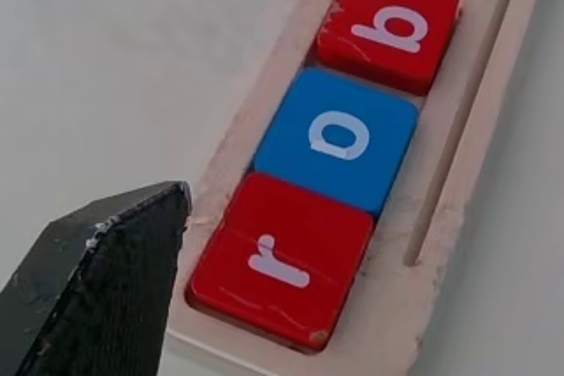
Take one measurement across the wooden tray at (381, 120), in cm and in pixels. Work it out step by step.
True span ≈ 6.1 cm
Endpoints: (261, 77), (484, 158)
Span in pixels = √((484 - 261)² + (158 - 77)²) = 237 px
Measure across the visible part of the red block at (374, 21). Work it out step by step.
True span ≈ 3.1 cm
Endpoints: (333, 8), (445, 45)
Span in pixels = √((445 - 333)² + (45 - 8)²) = 118 px
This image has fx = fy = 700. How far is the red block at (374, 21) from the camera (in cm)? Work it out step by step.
Depth = focal length × true span / span in pixels = 700 × 3.1 / 118 = 18.4 cm
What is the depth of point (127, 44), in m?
0.188
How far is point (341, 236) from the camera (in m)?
0.154
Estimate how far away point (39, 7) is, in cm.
19.1
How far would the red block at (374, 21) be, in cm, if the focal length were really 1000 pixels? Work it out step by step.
Depth = focal length × true span / span in pixels = 1000 × 3.1 / 118 = 26.3 cm
